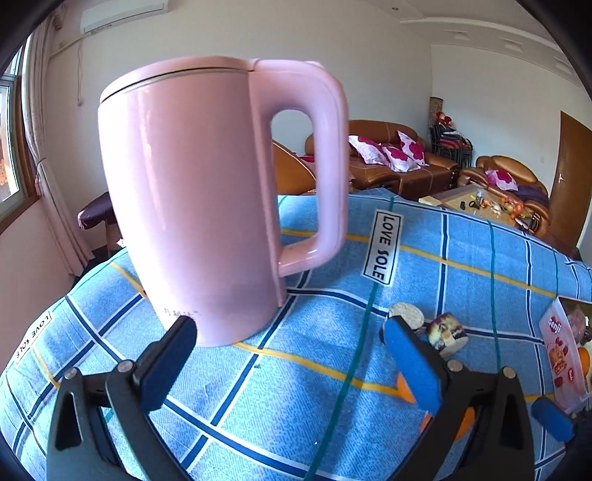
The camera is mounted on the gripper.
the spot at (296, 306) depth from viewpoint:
22.0 cm
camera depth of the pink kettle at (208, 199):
12.5 cm
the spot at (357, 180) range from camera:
166.0 cm
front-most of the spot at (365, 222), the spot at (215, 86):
The spot at (215, 86)
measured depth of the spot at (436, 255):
22.4 cm
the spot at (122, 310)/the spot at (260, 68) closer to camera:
The spot at (260, 68)
